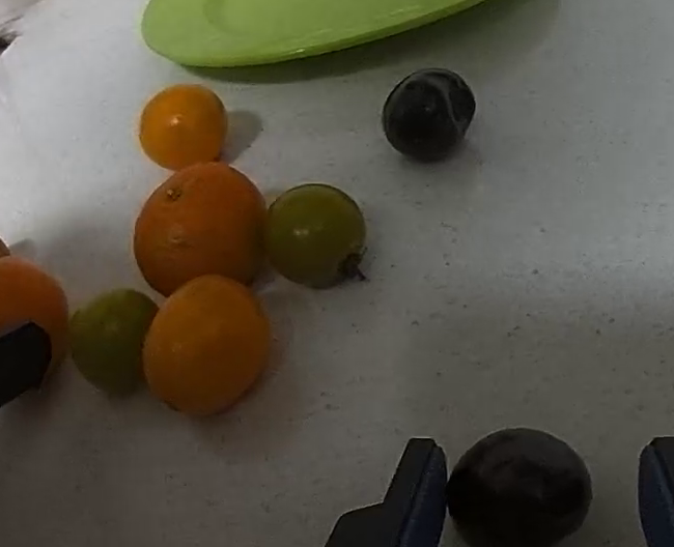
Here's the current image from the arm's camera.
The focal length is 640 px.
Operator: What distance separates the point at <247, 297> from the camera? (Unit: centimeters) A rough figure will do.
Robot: ~16 cm
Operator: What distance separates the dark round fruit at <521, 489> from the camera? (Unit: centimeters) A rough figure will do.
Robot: ~11 cm
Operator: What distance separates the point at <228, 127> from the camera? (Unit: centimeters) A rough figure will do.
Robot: ~25 cm
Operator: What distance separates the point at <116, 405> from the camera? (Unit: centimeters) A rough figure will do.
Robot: ~18 cm
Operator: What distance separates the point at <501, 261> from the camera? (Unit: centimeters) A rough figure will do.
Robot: ~17 cm
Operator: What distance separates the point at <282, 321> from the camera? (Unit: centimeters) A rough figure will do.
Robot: ~18 cm
